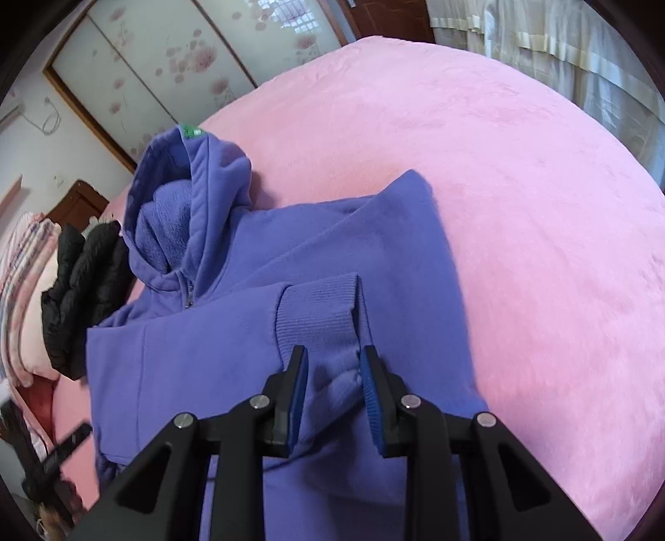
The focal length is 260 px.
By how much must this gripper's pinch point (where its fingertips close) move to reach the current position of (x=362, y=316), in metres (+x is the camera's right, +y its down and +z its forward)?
(0.015, -0.019, 0.015)

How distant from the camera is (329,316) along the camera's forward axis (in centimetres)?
14.4

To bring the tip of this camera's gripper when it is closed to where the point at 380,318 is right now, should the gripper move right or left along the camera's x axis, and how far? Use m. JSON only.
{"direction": "right", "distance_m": 0.024}

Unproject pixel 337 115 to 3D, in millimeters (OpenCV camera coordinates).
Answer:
(3, -252, 319)

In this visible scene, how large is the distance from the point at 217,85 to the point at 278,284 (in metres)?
2.00

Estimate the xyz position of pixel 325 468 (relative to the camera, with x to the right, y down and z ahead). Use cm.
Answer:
(-0.5, 10.1, 11.6)

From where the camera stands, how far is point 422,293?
135mm

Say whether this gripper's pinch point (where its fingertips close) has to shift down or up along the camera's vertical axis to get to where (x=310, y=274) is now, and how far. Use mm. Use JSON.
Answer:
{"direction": "up", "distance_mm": 44}

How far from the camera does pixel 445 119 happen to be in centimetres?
22.0

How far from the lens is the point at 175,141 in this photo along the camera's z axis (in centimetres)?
24.5

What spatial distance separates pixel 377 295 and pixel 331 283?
0.095 ft

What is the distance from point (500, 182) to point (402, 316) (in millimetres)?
135

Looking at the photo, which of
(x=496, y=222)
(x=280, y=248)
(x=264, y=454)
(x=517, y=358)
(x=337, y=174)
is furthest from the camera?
(x=337, y=174)

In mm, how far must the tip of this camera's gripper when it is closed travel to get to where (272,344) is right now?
47

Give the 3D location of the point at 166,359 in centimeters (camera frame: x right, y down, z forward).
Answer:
(-15.7, 6.9, 19.5)

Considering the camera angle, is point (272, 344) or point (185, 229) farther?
point (185, 229)

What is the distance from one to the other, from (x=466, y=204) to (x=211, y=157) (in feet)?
0.77

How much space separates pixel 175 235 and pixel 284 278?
17.5 centimetres

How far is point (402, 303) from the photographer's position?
13.8cm

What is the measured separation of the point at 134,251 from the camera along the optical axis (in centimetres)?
25.9

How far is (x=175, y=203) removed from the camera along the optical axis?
0.800 ft

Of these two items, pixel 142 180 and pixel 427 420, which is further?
pixel 142 180

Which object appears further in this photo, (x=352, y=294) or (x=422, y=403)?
(x=352, y=294)

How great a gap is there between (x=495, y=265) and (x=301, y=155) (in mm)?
260

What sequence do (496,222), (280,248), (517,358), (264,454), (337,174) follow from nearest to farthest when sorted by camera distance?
(264,454), (517,358), (496,222), (280,248), (337,174)

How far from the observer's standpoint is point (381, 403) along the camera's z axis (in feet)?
0.26

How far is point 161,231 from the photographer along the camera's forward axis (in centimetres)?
26.3
